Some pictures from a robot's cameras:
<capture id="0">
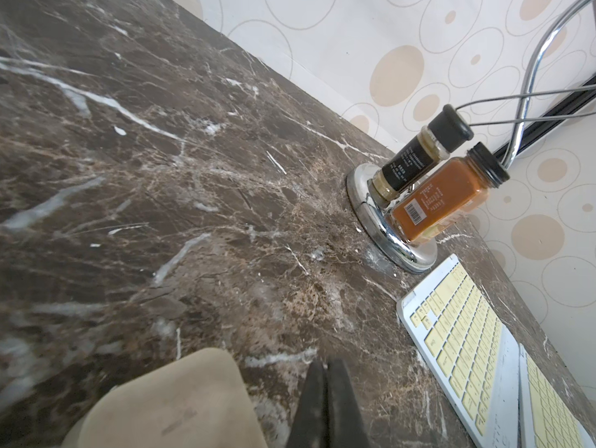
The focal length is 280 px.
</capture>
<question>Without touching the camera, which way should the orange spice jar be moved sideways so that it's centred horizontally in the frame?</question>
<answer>left</answer>
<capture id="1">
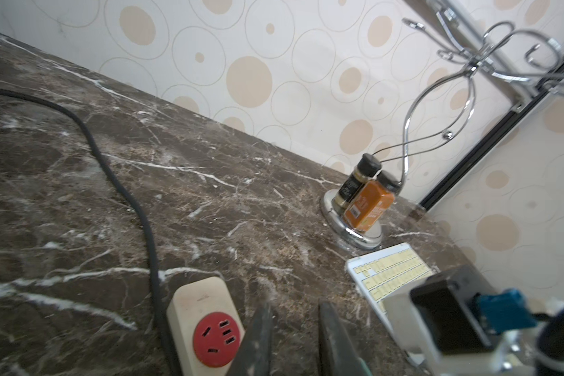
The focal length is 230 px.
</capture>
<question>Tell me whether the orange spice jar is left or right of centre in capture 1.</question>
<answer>right</answer>
